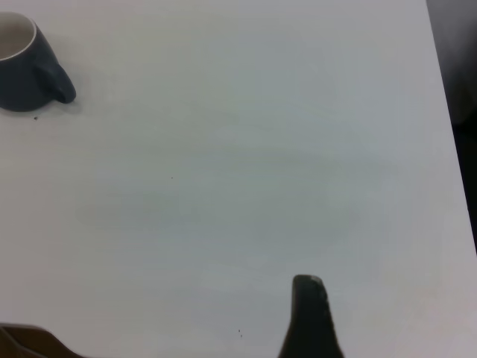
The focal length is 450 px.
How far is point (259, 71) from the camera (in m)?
0.596
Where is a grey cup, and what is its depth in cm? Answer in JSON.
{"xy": [26, 63], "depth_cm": 49.6}
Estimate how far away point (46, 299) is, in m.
0.451
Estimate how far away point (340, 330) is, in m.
0.447
